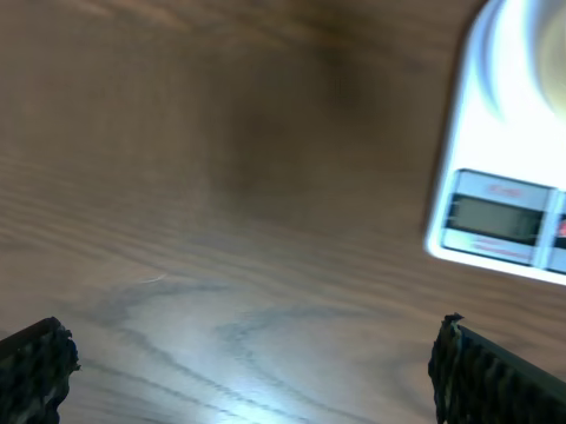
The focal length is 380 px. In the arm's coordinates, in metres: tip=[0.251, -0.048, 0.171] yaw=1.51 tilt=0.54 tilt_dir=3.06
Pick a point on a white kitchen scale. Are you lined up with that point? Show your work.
White kitchen scale: at (531, 216)
Going straight down, the gripper lands at: (250, 280)
Error right in the picture ~ 0.188 m
Error up in the picture ~ 0.046 m
Picture right, in the arm's axes = (cos(yaw), sin(yaw)) = (cos(1.51), sin(1.51)) = (0.061, 0.998)
Picture up, in the arm's axes = (-sin(yaw), cos(yaw)) = (-0.998, 0.061)
Move = error right * picture right + error up * picture up = 0.188 * (0.061, 0.998) + 0.046 * (-0.998, 0.061) = (-0.034, 0.190) m
Target = tip + move = (0.251, -0.048) + (-0.034, 0.190) = (0.217, 0.142) m
Distance to move = sqrt((-0.034)**2 + 0.190**2) = 0.193 m
Lined up (within 0.02 m)? 0.193 >= 0.02, so no
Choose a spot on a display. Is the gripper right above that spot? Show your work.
Display: at (481, 217)
Going straight down, the gripper lands at: (250, 280)
Error right in the picture ~ 0.155 m
Error up in the picture ~ 0.045 m
Picture right, in the arm's axes = (cos(yaw), sin(yaw)) = (cos(1.51), sin(1.51)) = (0.061, 0.998)
Picture up, in the arm's axes = (-sin(yaw), cos(yaw)) = (-0.998, 0.061)
Move = error right * picture right + error up * picture up = 0.155 * (0.061, 0.998) + 0.045 * (-0.998, 0.061) = (-0.035, 0.157) m
Target = tip + move = (0.251, -0.048) + (-0.035, 0.157) = (0.216, 0.109) m
Distance to move = sqrt((-0.035)**2 + 0.157**2) = 0.161 m
Lined up (within 0.02 m)? 0.161 >= 0.02, so no
